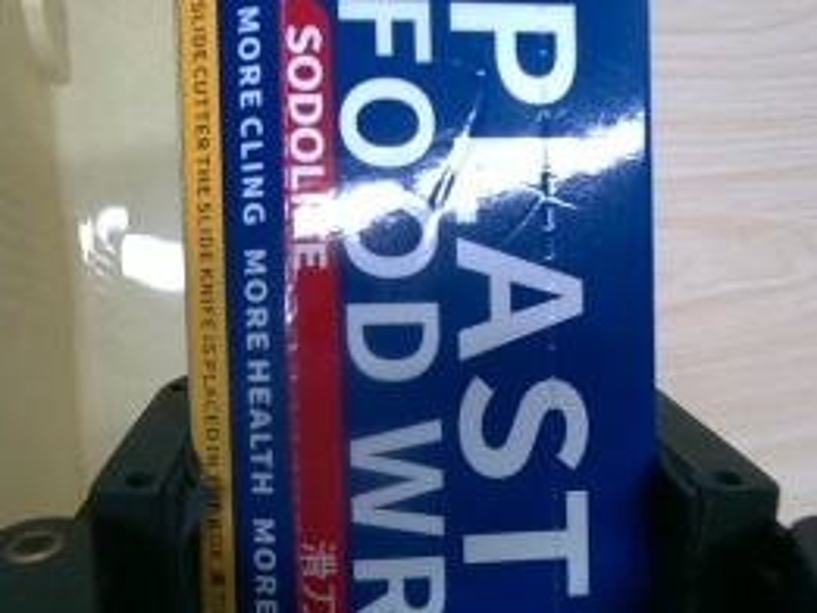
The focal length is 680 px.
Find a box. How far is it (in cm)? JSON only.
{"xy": [417, 161], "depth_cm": 7.9}
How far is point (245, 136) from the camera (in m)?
0.078
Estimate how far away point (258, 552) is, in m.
0.080
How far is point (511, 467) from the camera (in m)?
0.080
